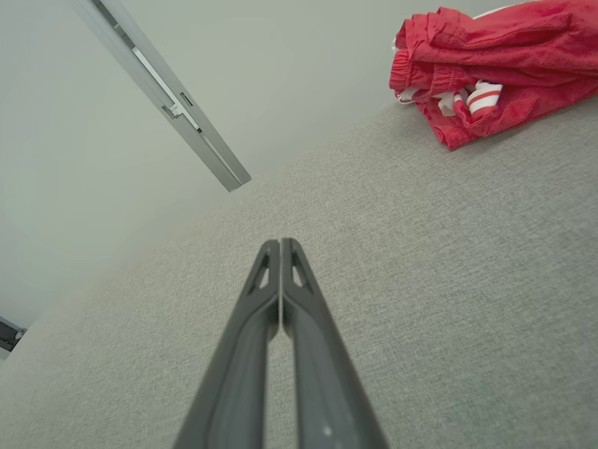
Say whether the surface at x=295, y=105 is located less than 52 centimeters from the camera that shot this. No.
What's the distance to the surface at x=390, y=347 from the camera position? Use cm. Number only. 18.2
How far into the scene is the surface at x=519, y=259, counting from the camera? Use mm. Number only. 182
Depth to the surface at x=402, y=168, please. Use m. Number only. 0.288
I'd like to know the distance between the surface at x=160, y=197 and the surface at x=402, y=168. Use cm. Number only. 70.0
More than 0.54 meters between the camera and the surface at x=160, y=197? Yes.
